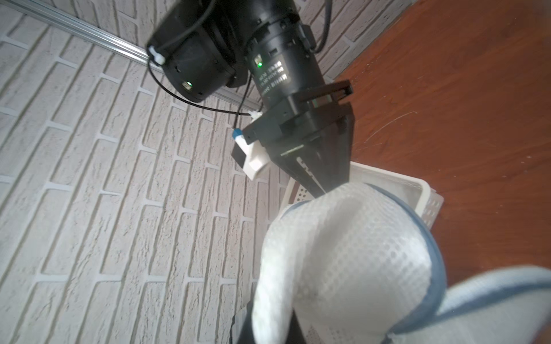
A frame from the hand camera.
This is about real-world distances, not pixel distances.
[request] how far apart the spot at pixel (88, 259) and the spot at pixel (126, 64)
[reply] Roughly 51.2 cm.
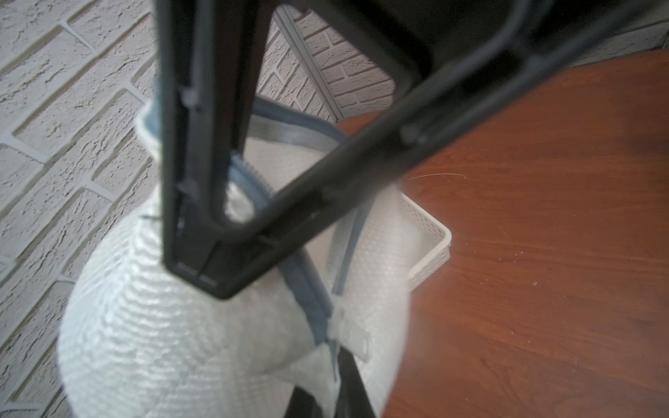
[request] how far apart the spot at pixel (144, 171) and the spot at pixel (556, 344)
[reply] Roughly 72.1 cm.
